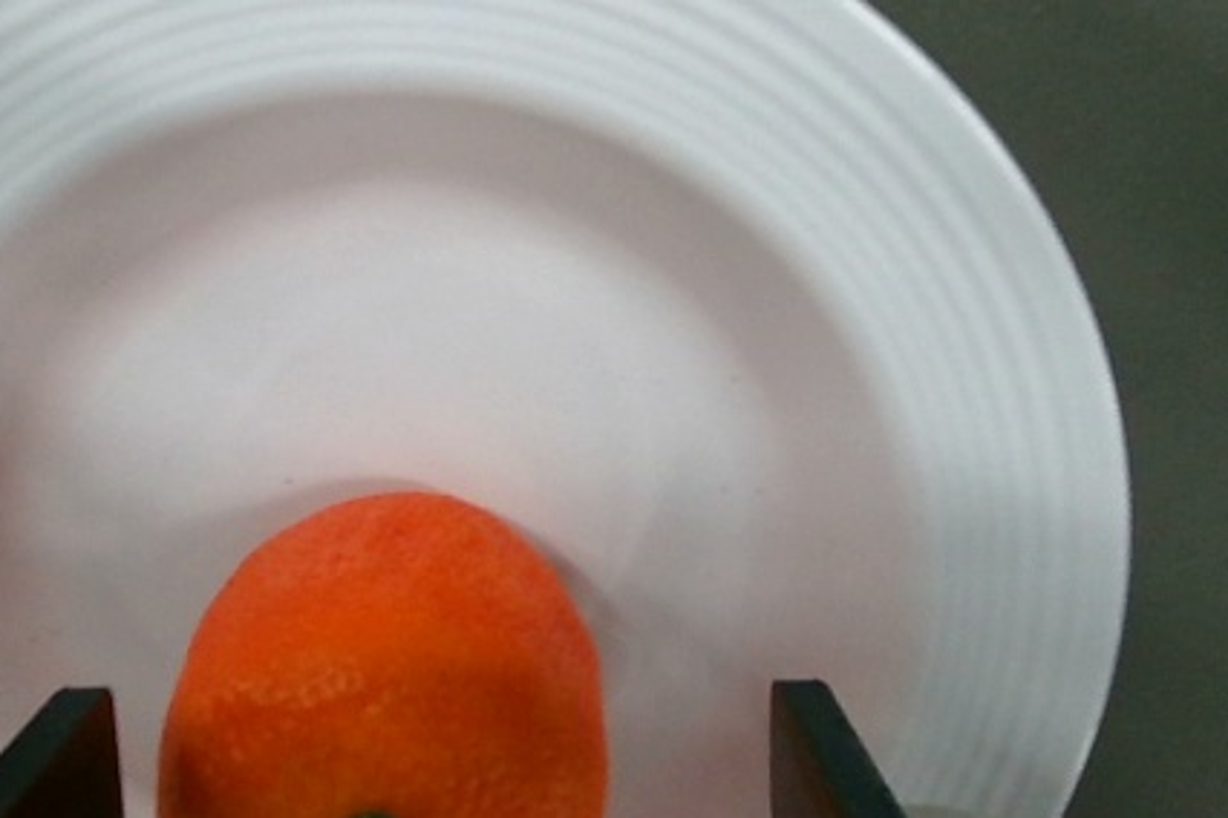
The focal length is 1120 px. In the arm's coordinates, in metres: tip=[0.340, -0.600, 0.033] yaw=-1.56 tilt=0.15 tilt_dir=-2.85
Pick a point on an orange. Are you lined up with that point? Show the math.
Orange: pixel (384, 741)
Going straight down, the gripper lands at: (448, 757)
Offset right in the image: about -0.007 m
Offset up in the image: about 0.018 m
Image right, in the arm's axes = (cos(yaw), sin(yaw)) = (cos(-1.56), sin(-1.56)) = (0.011, -1.000)
Image up, in the arm's axes = (-sin(yaw), cos(yaw)) = (1.000, 0.011)
Move = offset right * image right + offset up * image up = -0.007 * (0.011, -1.000) + 0.018 * (1.000, 0.011) = (0.018, 0.007) m
Goal = tip + move = (0.340, -0.600) + (0.018, 0.007) = (0.358, -0.593) m
Distance to move = sqrt(0.018^2 + 0.007^2) = 0.019 m
Lined up (within 0.02 m)? 0.019 < 0.02, so yes
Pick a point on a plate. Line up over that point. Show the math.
Plate: pixel (367, 64)
Going straight down, the gripper lands at: (448, 757)
Offset right in the image: about -0.007 m
Offset up in the image: about 0.099 m
Image right, in the arm's axes = (cos(yaw), sin(yaw)) = (cos(-1.56), sin(-1.56)) = (0.011, -1.000)
Image up, in the arm's axes = (-sin(yaw), cos(yaw)) = (1.000, 0.011)
Move = offset right * image right + offset up * image up = -0.007 * (0.011, -1.000) + 0.099 * (1.000, 0.011) = (0.099, 0.008) m
Goal = tip + move = (0.340, -0.600) + (0.099, 0.008) = (0.439, -0.592) m
Distance to move = sqrt(0.099^2 + 0.008^2) = 0.099 m
Lined up before moving (within 0.02 m)? 0.099 >= 0.02, so no
